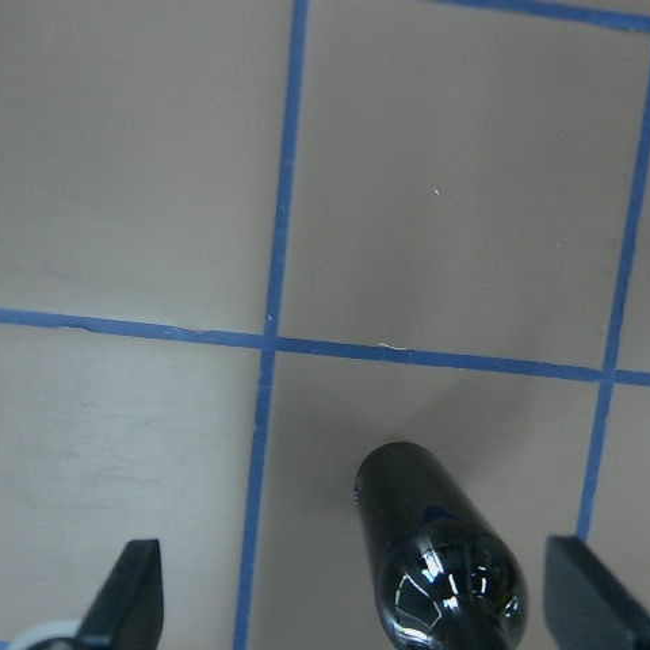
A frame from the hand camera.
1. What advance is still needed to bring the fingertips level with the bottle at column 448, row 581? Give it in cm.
~12.0 cm
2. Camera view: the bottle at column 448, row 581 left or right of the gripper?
right
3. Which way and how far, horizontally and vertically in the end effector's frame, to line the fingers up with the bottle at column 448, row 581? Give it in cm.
right by 5.6 cm and down by 7.2 cm
